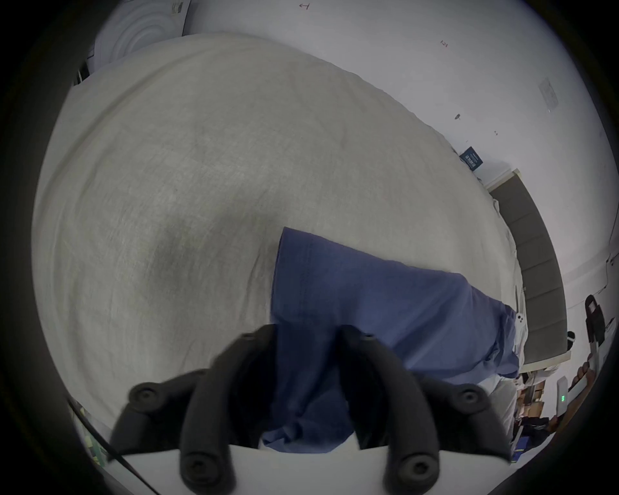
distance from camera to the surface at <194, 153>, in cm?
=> About 12.6 centimetres.
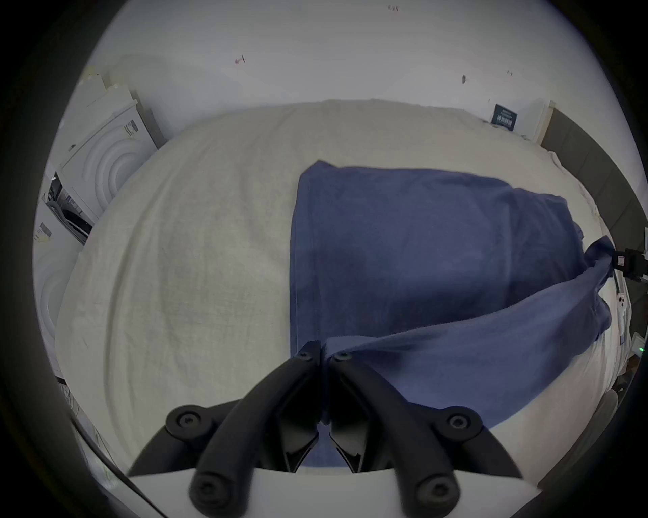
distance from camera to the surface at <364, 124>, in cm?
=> About 38.4 centimetres.
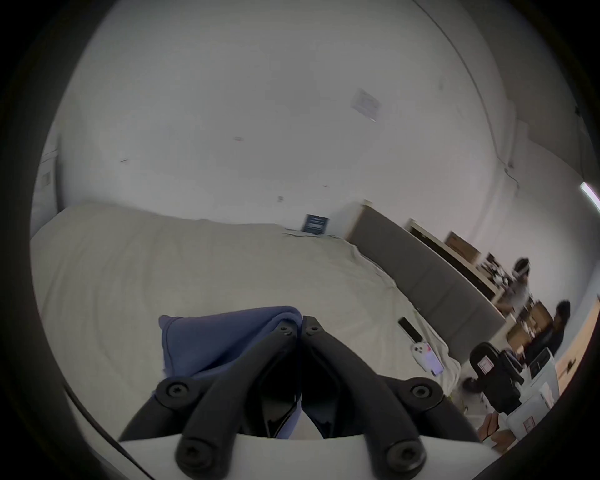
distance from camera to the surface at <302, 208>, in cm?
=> About 115.7 centimetres.
